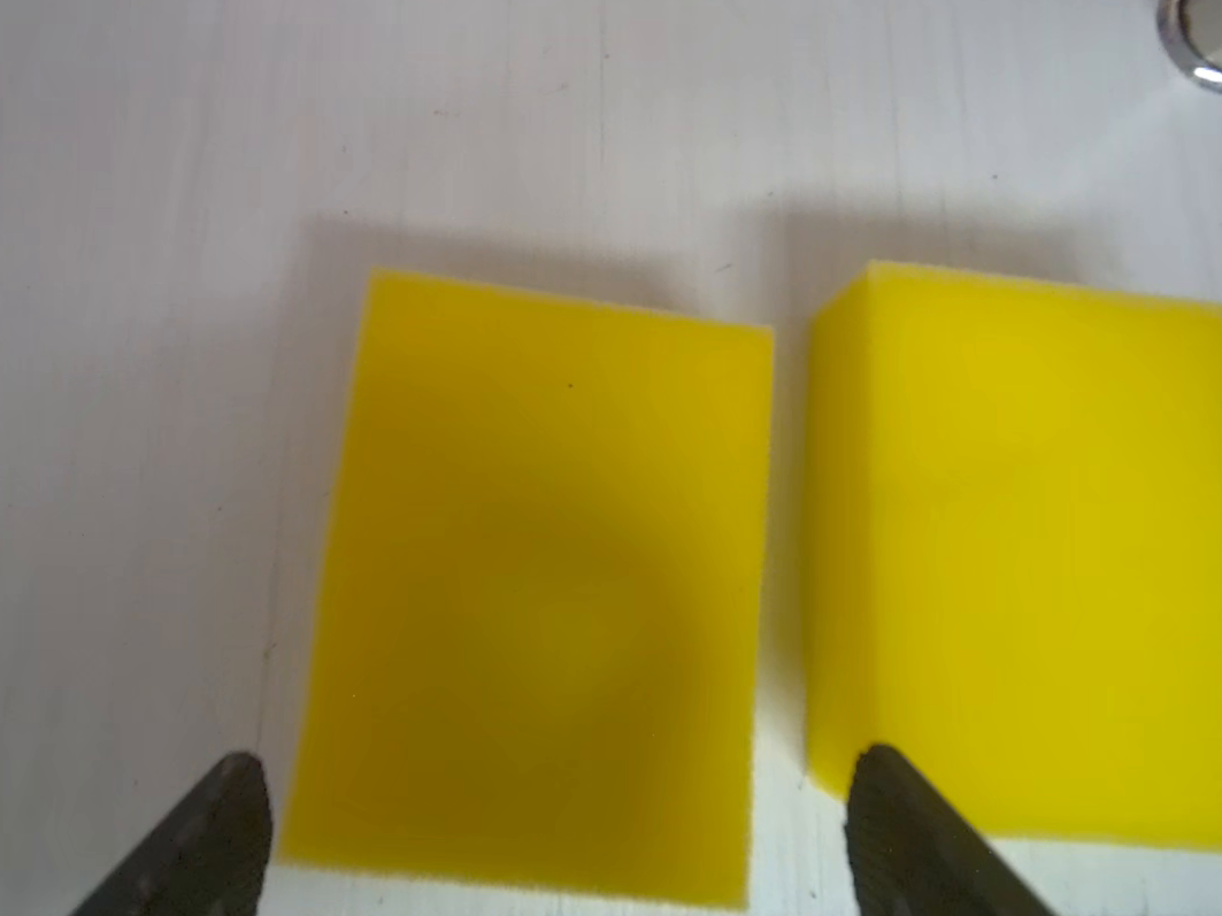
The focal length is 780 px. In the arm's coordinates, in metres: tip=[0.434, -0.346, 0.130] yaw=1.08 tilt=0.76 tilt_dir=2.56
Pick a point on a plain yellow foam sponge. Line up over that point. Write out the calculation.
Plain yellow foam sponge: at (527, 730)
Going straight down, the gripper lands at: (546, 770)
Gap right in the picture: about -0.003 m
Gap up in the picture: about 0.005 m
Picture right, in the arm's axes = (cos(yaw), sin(yaw)) = (cos(1.08), sin(1.08)) = (0.471, 0.882)
Picture up, in the arm's axes = (-sin(yaw), cos(yaw)) = (-0.882, 0.471)
Move = gap right * picture right + gap up * picture up = -0.003 * (0.471, 0.882) + 0.005 * (-0.882, 0.471) = (-0.006, 0.000) m
New position = tip + move = (0.434, -0.346) + (-0.006, 0.000) = (0.428, -0.346) m
Distance to move = sqrt((-0.006)^2 + 0.000^2) = 0.006 m
Already lined up (within 0.02 m)? 0.006 < 0.02, so yes
